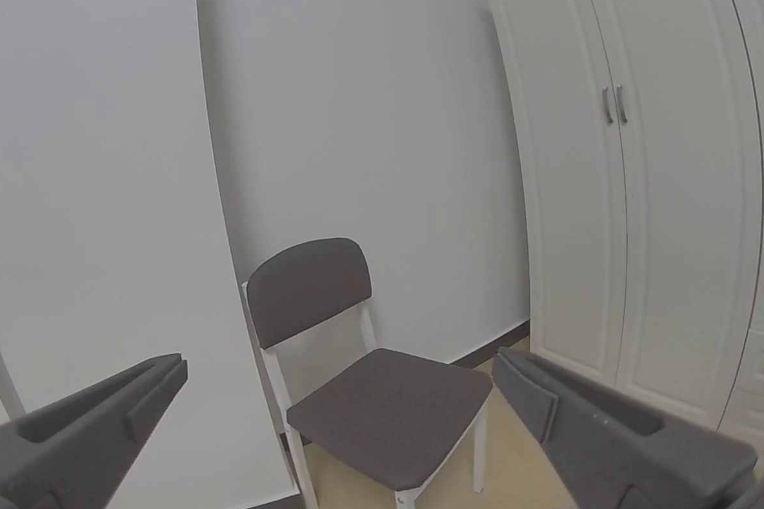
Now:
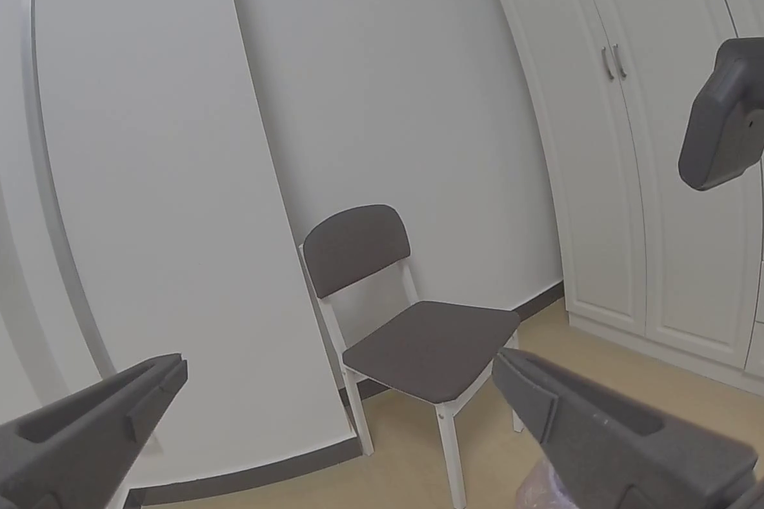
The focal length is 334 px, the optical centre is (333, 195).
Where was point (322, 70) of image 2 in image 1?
[291, 77]
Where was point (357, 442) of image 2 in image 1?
[300, 500]
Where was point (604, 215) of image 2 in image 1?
[583, 264]
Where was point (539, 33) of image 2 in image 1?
[533, 64]
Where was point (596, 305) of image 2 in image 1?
[563, 355]
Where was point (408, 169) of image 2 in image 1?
[376, 198]
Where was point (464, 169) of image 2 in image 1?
[436, 202]
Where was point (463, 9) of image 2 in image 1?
[452, 28]
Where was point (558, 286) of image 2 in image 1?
[523, 326]
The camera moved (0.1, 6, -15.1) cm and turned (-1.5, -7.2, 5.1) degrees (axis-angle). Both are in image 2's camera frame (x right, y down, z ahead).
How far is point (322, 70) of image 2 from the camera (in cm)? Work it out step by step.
In image 1: (291, 77)
Lens distortion: small
Corrected for the turn = (291, 77) rotated by (1.5, 7.2, -5.1) degrees = (322, 71)
Disparity in y = 71 − 70 = 1 px, too small to triangulate
Estimated depth ≈ 121.1 cm
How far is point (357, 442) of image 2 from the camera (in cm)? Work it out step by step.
In image 1: (300, 500)
Lens distortion: too large to triangulate
Estimated depth ≈ 93.4 cm
